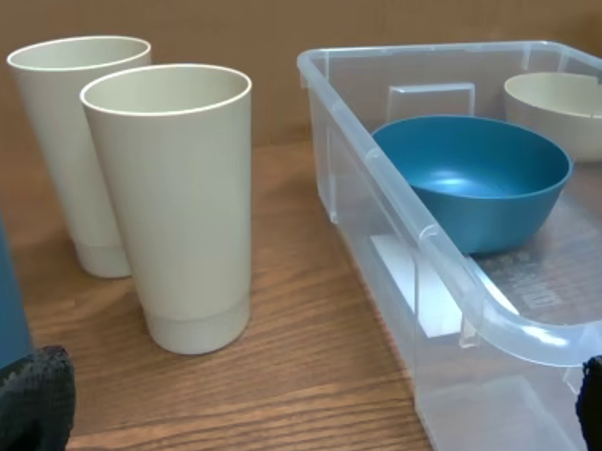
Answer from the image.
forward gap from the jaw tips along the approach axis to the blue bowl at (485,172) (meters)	0.380
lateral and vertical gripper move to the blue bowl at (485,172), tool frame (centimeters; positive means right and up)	+14.7, -12.9
